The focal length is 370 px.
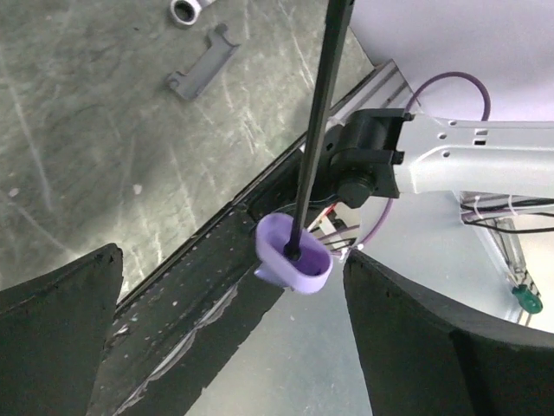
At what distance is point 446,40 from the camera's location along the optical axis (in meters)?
0.57

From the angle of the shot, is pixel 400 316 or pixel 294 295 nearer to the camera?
pixel 400 316

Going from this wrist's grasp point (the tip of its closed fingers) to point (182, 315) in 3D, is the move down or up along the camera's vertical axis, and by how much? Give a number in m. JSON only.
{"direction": "down", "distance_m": 0.090}

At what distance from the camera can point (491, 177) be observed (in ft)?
1.06

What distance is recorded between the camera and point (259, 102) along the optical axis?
467mm

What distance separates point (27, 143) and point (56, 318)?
0.951ft

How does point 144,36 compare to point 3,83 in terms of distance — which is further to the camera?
point 144,36

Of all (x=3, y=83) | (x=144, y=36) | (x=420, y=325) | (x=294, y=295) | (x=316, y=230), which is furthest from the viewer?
(x=316, y=230)

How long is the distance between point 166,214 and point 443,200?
488 mm

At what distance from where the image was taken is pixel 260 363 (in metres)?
0.41

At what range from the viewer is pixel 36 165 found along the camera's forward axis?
316mm

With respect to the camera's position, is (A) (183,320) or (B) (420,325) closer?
(B) (420,325)

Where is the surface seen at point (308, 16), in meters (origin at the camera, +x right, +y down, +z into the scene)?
(0.044, -0.274, 0.540)

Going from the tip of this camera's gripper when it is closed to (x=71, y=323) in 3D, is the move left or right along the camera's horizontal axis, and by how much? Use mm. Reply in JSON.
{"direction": "left", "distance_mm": 41}

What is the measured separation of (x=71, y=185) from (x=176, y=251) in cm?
12.2

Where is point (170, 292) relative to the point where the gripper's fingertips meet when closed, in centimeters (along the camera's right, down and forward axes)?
(-9.0, 6.7, 22.1)

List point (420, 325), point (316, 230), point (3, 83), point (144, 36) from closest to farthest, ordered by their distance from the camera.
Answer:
point (420, 325)
point (3, 83)
point (144, 36)
point (316, 230)

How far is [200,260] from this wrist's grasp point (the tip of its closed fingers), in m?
0.26

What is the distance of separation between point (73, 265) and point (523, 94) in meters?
0.64

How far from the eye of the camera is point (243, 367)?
0.40 m

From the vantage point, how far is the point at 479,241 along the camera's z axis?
2.321 ft

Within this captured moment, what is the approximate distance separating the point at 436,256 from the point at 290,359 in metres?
0.33

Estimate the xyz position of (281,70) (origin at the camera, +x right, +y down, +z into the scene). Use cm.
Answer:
(0.5, -18.1, 49.6)

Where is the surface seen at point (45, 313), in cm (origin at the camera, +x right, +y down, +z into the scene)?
(-5.7, 2.6, 8.7)

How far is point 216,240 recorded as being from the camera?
0.41 m

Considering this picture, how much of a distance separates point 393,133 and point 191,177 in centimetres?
21.0

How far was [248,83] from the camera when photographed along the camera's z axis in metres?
0.46
